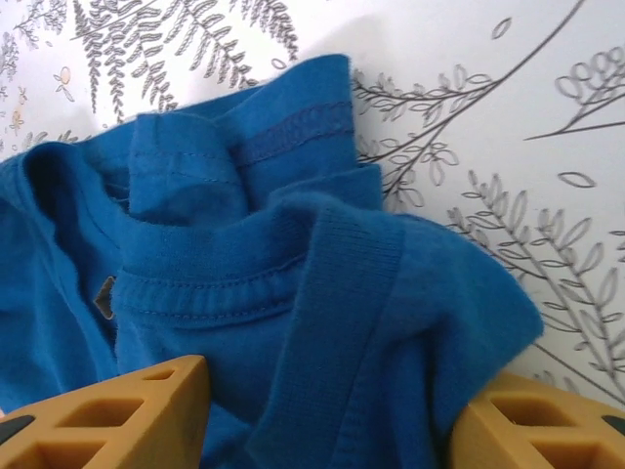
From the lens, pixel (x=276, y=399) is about 8.0 centimetres away.
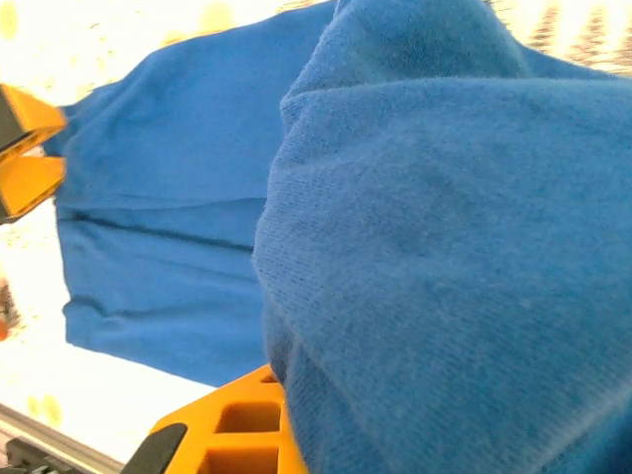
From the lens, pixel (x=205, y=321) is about 30.3 centimetres away.
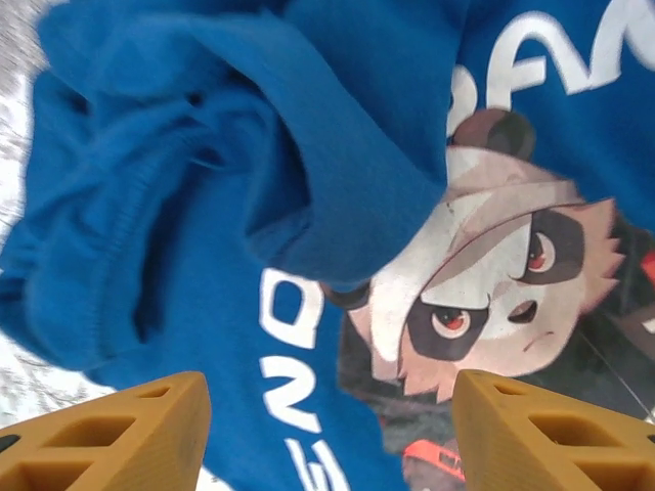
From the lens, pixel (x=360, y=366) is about 13.7 centimetres away.
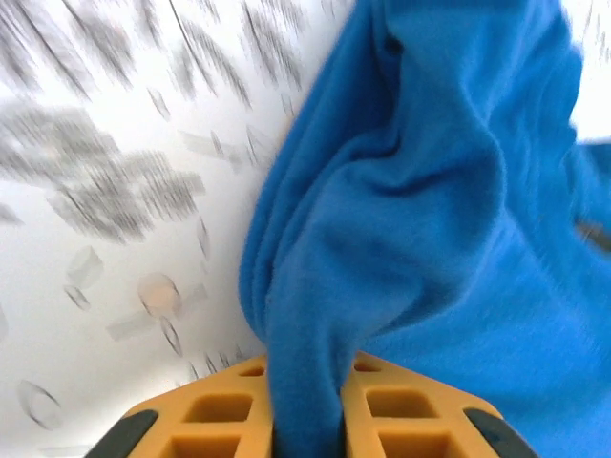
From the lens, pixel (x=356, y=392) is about 6.9 centimetres away.
